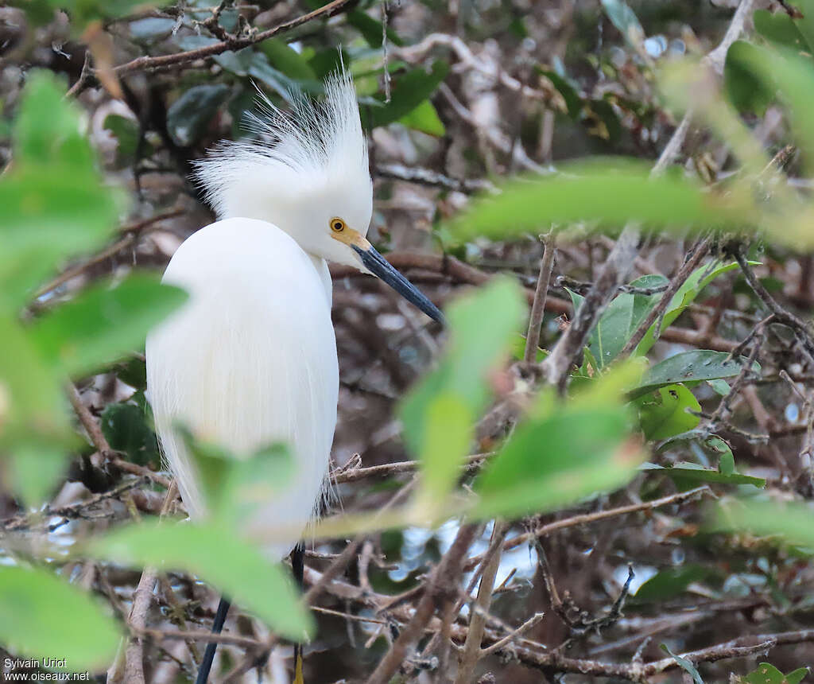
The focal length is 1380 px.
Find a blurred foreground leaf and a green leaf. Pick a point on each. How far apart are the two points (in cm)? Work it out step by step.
Blurred foreground leaf: at (213, 568), depth ~ 48.9 cm
Green leaf: at (599, 202), depth ~ 47.9 cm
Difference across the image ~ 18.7 cm
Depth difference = 48.9 - 47.9 = 1.0 cm
Straight-line distance = sqrt(difference across the image**2 + depth difference**2) = sqrt(18.7**2 + 1.0**2) = 18.7 cm
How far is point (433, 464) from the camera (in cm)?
49.8
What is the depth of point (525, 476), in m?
0.494
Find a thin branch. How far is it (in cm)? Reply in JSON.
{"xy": [594, 518], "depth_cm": 88.0}
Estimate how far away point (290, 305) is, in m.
0.964
